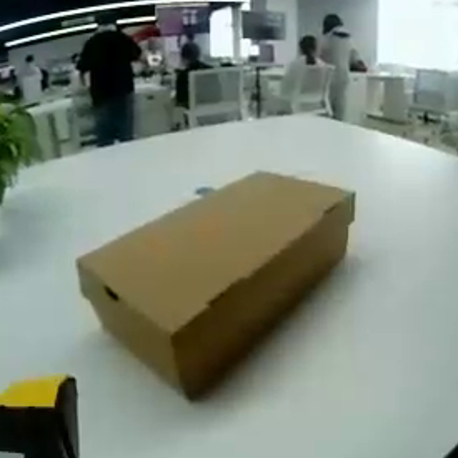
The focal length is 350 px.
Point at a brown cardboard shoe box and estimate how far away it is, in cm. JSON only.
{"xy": [192, 285], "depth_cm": 27.7}
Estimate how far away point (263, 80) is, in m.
3.909
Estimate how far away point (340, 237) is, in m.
0.440
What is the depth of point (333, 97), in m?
3.597
